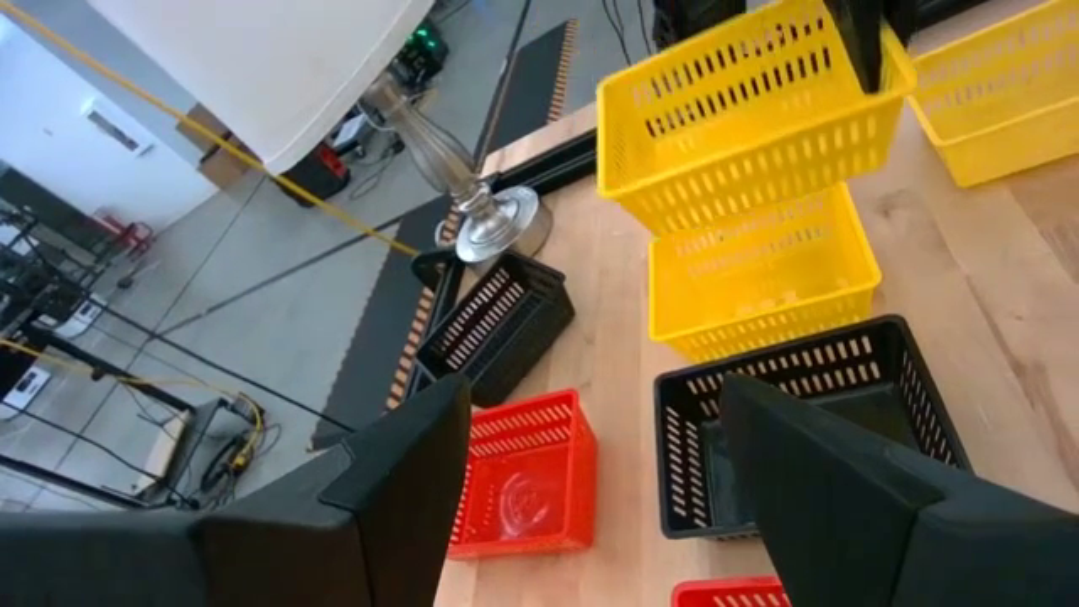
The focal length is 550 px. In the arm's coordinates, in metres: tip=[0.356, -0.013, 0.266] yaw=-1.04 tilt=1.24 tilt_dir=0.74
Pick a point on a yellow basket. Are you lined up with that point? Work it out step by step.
Yellow basket: at (762, 279)
Spot straight below the gripper: below the picture
Offset right in the picture: about 0.045 m
Offset up in the picture: about 0.278 m
Picture right, in the arm's axes = (cos(yaw), sin(yaw)) = (cos(-1.04), sin(-1.04)) = (0.506, -0.862)
Picture up, in the arm's axes = (-sin(yaw), cos(yaw)) = (0.862, 0.506)
Move = offset right * picture right + offset up * picture up = 0.045 * (0.506, -0.862) + 0.278 * (0.862, 0.506) = (0.262, 0.102) m
New position = tip + move = (0.356, -0.013) + (0.262, 0.102) = (0.618, 0.089) m
Distance to move = sqrt(0.262^2 + 0.102^2) = 0.281 m
Lined up (within 0.02 m)? 0.281 >= 0.02, so no
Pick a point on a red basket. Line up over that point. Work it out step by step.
Red basket: at (526, 511)
Spot straight below the gripper: below the picture
Offset right in the picture: about -0.189 m
Offset up in the picture: about 0.147 m
Picture right, in the arm's axes = (cos(yaw), sin(yaw)) = (cos(-1.04), sin(-1.04)) = (0.506, -0.862)
Picture up, in the arm's axes = (-sin(yaw), cos(yaw)) = (0.862, 0.506)
Move = offset right * picture right + offset up * picture up = -0.189 * (0.506, -0.862) + 0.147 * (0.862, 0.506) = (0.031, 0.237) m
New position = tip + move = (0.356, -0.013) + (0.031, 0.237) = (0.387, 0.224) m
Distance to move = sqrt(0.031^2 + 0.237^2) = 0.239 m
Lined up before moving (within 0.02 m)? 0.239 >= 0.02, so no
